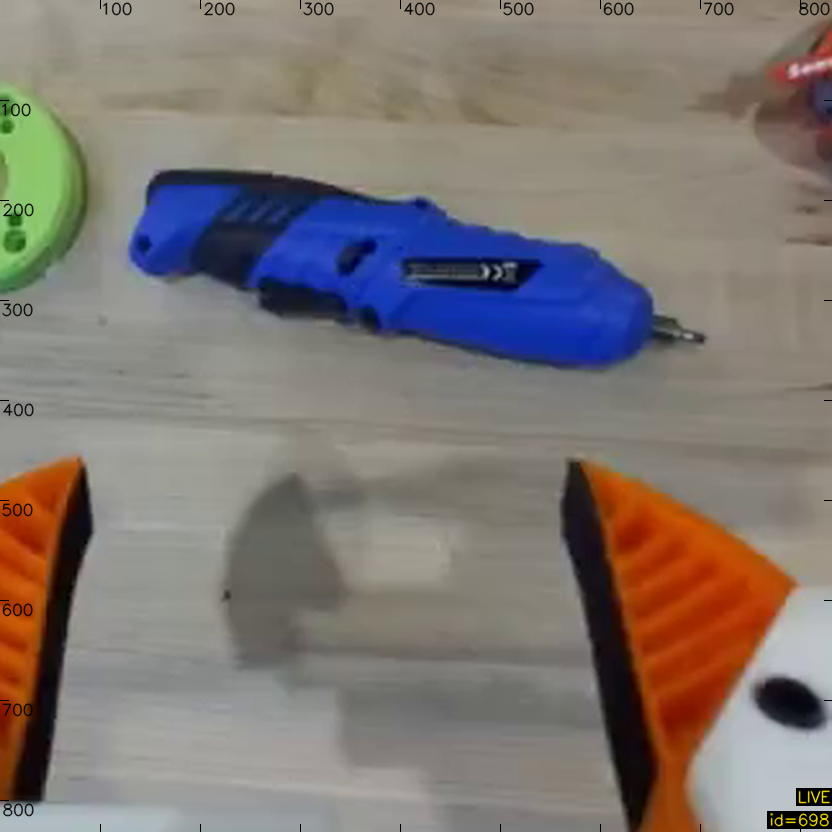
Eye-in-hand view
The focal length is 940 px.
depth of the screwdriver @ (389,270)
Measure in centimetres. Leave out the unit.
35.2

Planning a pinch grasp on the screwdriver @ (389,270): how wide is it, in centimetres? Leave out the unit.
5.1

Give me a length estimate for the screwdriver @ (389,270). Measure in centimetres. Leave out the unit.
20.4

